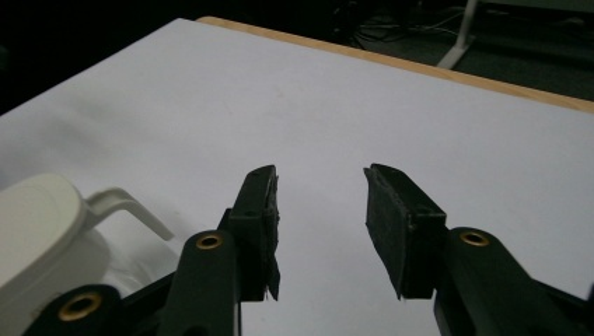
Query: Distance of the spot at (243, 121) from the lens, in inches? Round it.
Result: 15 inches from the camera.
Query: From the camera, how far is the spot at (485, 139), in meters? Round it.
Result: Depth: 0.33 meters.
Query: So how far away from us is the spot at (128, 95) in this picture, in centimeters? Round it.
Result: 46 centimeters from the camera.
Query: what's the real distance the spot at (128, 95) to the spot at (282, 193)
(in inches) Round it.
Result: Looks like 12 inches.
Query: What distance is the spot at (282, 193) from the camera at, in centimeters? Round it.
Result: I'd estimate 31 centimeters.
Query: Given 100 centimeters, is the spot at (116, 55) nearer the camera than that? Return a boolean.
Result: true
